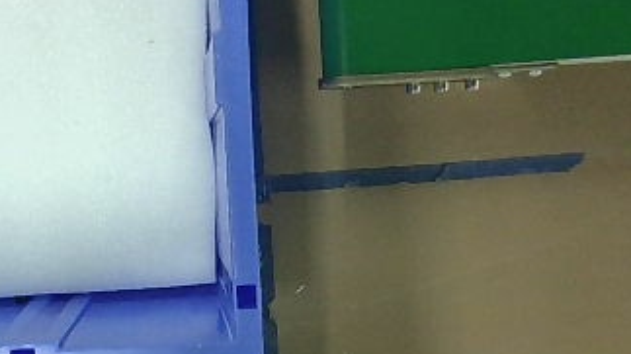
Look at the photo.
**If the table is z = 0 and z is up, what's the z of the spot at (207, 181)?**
35 millimetres

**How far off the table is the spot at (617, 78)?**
0 millimetres

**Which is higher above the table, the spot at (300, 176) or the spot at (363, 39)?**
The spot at (363, 39)

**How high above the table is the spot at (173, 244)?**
35 millimetres

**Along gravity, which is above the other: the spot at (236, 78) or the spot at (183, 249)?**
The spot at (236, 78)

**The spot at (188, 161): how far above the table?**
35 millimetres

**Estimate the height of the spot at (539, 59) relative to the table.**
72 millimetres

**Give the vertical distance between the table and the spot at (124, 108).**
35 millimetres

